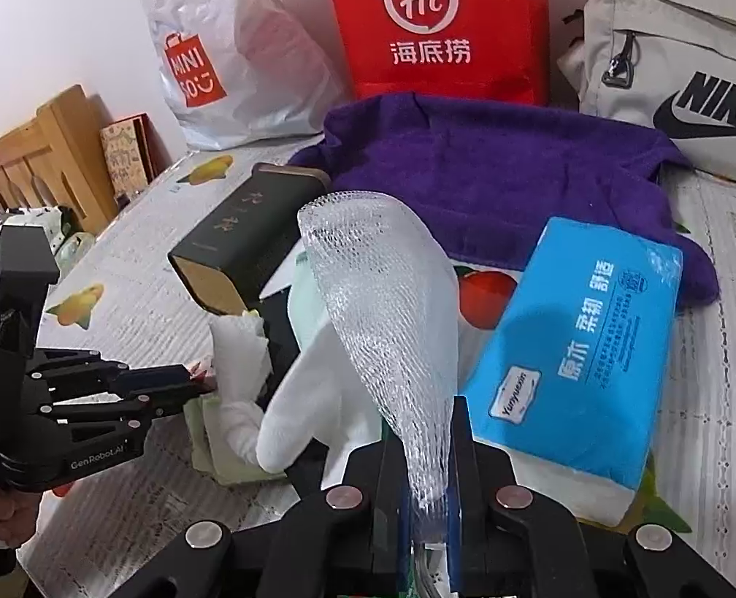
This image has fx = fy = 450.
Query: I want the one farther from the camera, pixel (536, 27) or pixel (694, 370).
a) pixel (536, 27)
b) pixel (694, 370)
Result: a) pixel (536, 27)
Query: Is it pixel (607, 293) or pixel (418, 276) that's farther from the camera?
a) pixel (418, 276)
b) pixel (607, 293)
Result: b) pixel (607, 293)
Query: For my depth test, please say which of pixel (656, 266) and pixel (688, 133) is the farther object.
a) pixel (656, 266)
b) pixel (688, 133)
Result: b) pixel (688, 133)
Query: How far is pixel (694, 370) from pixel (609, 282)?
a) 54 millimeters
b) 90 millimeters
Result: b) 90 millimeters
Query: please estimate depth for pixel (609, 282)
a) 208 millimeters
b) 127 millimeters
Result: a) 208 millimeters
